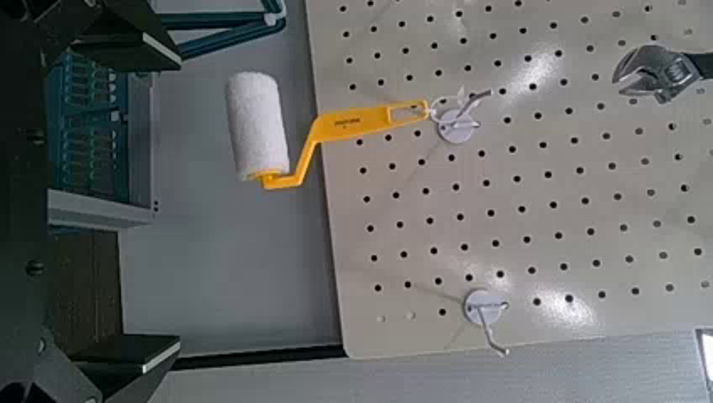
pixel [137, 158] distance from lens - 267 millimeters
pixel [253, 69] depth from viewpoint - 416 millimeters
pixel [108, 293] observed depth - 402 millimeters
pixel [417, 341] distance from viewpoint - 342 millimeters
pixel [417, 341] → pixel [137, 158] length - 284 millimeters
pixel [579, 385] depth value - 350 millimeters
